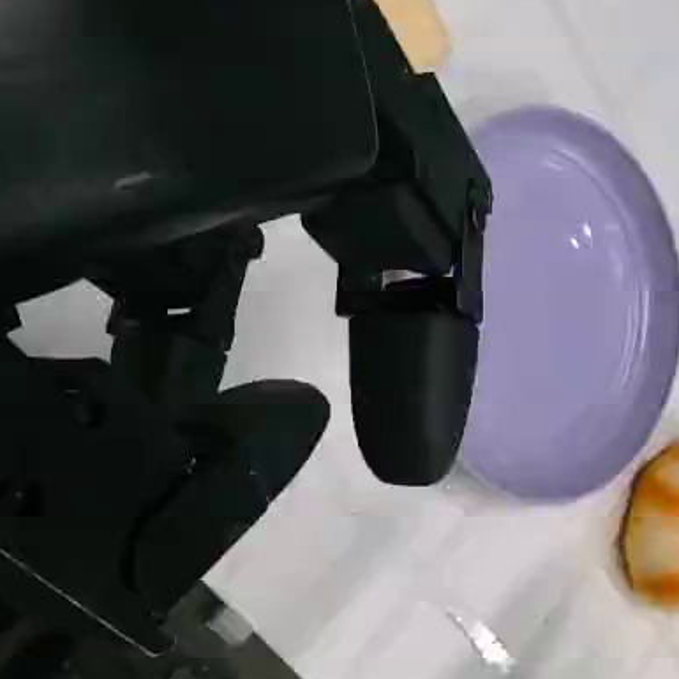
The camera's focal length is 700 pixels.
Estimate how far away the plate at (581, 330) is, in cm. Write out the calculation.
Real size ≈ 20.1 cm
Edge pixels: (567, 497), (582, 117)
Apparent size = sqrt((582 - 567)^2 + (497 - 117)^2) = 380 px
Depth = focal length * real size / apparent size = 700 * 20.1 / 380 = 37.0 cm
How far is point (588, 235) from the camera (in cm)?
39.0
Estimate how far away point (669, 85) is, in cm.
44.3
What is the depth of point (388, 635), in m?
0.327
